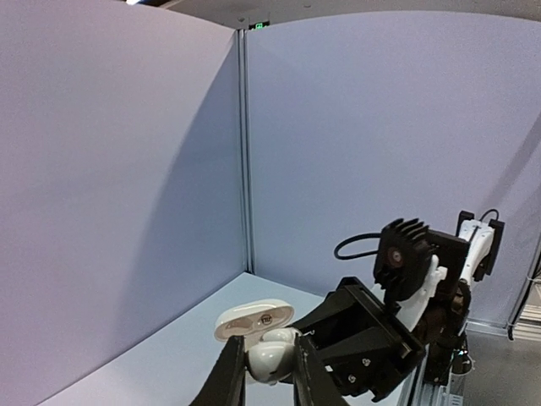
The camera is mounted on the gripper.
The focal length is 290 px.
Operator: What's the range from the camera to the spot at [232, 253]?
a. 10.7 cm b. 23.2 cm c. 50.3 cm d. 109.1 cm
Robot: d. 109.1 cm
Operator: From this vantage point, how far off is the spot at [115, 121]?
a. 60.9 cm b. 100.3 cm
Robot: a. 60.9 cm
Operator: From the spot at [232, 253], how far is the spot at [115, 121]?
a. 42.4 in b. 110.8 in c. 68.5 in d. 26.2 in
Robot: d. 26.2 in
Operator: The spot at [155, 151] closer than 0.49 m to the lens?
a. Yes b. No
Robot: b. No
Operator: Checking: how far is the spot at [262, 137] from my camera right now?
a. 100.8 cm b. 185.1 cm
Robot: a. 100.8 cm
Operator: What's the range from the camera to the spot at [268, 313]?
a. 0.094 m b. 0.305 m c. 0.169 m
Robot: c. 0.169 m
